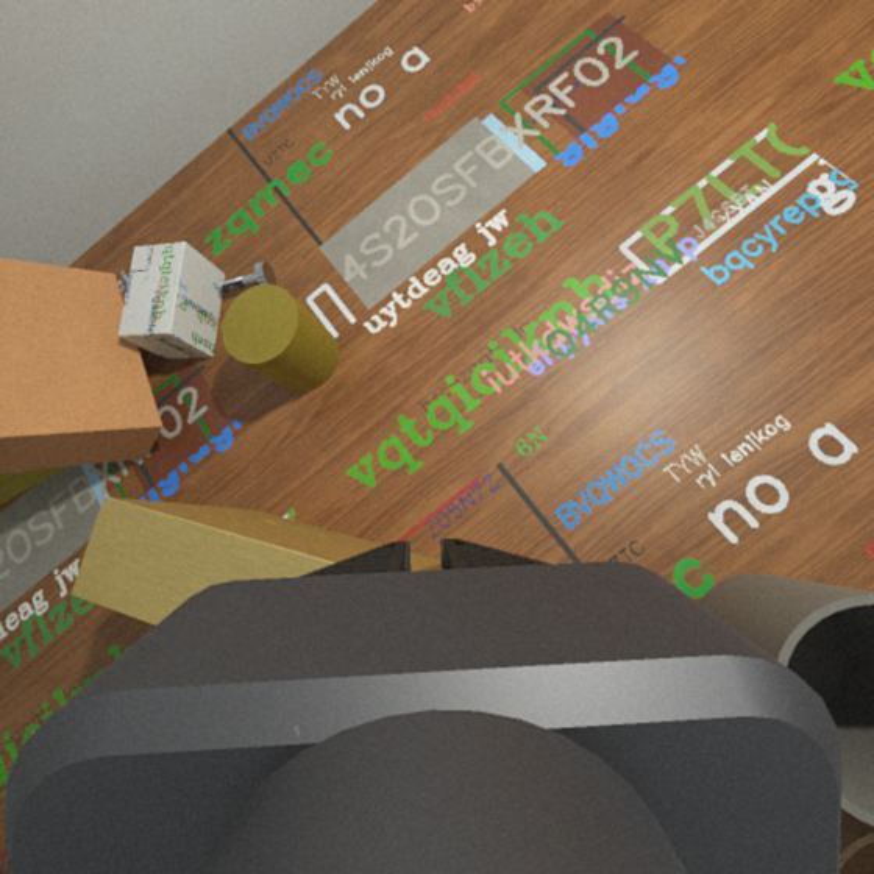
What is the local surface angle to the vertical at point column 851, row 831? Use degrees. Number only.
1

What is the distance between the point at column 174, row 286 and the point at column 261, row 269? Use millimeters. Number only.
58

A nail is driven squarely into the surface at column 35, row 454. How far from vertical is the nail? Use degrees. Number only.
90

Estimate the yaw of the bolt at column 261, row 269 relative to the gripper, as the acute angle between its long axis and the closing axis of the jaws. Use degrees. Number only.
6

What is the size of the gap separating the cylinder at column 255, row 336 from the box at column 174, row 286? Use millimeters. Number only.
50

